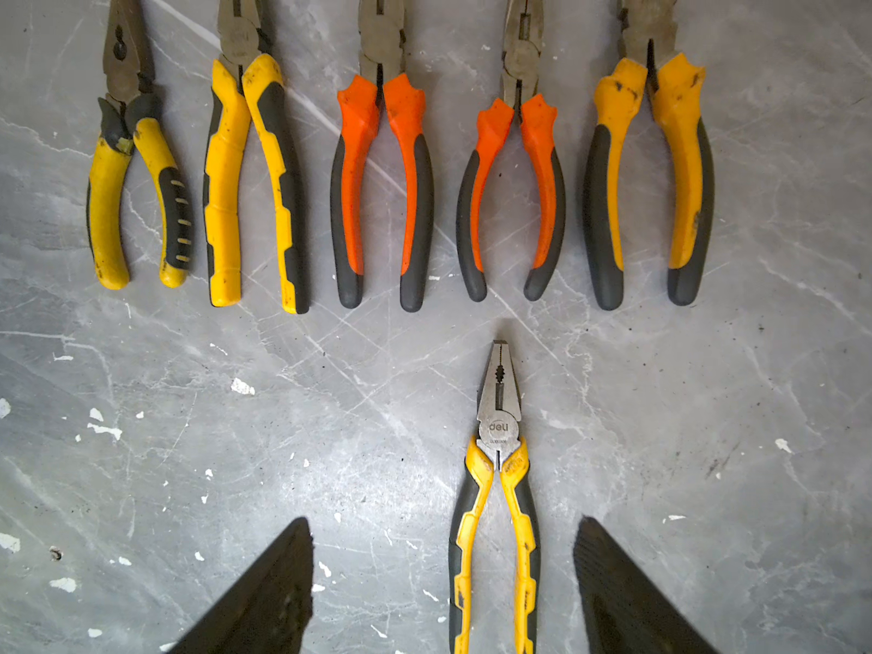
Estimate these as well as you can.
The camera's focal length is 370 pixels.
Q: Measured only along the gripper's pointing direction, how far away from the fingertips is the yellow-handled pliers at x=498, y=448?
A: 9.0 centimeters along the approach axis.
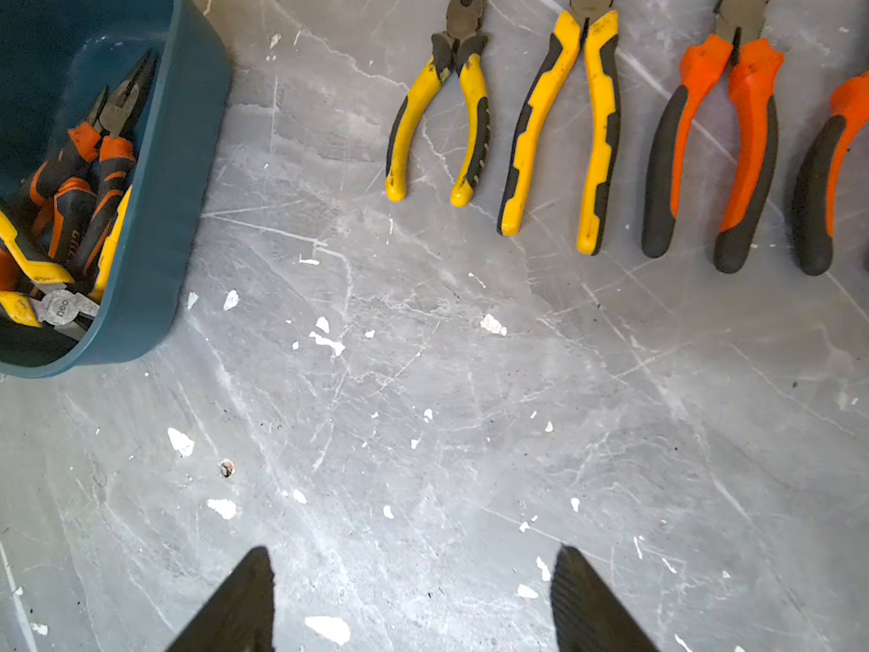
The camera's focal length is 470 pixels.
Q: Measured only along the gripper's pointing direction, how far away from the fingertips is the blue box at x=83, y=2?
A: 31.4 centimeters along the approach axis.
